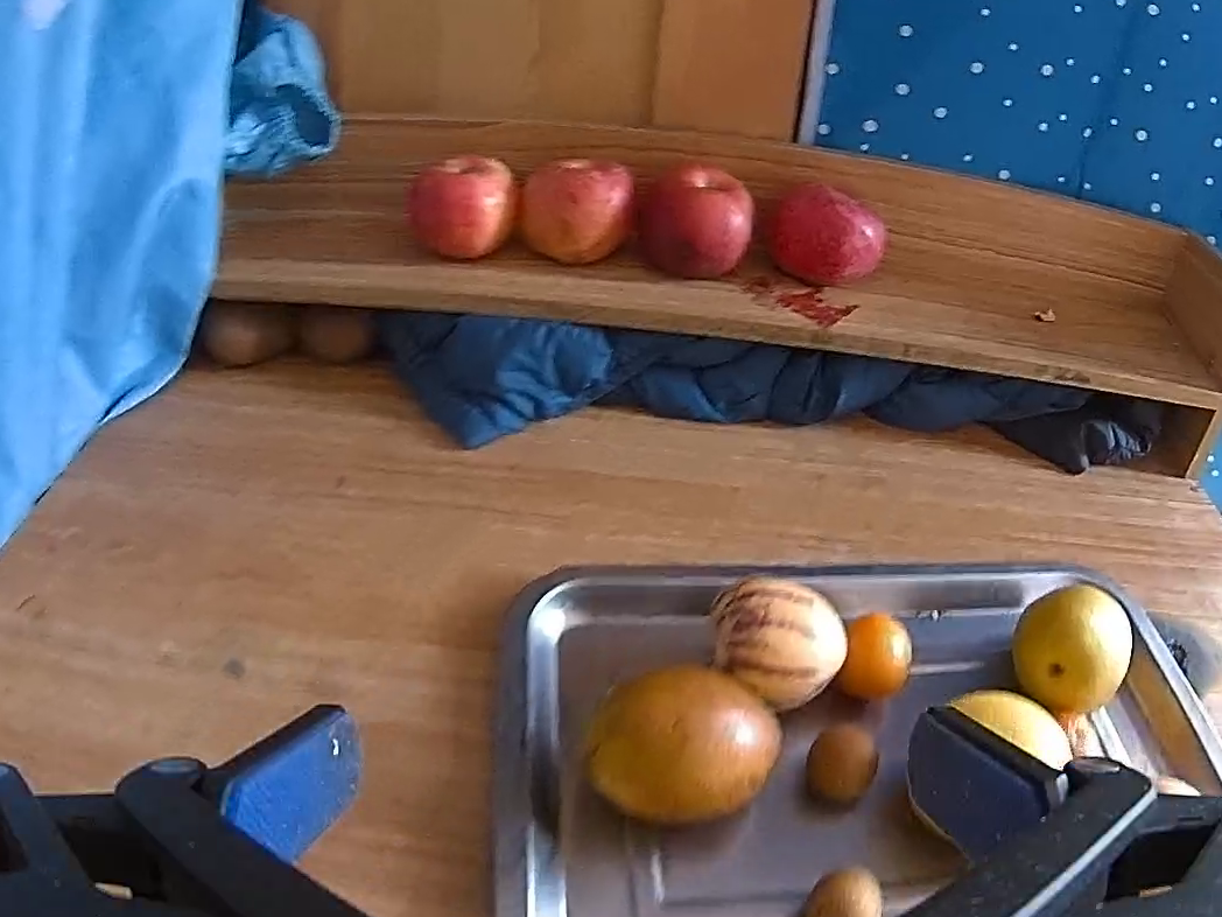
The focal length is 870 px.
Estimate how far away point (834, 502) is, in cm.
44.8
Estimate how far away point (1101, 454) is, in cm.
48.6
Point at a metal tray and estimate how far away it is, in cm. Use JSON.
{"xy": [584, 877], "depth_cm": 27.5}
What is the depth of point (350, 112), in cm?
50.6
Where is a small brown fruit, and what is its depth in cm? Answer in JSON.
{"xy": [844, 756], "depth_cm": 30.2}
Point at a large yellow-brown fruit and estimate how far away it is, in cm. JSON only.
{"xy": [682, 746], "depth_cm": 27.0}
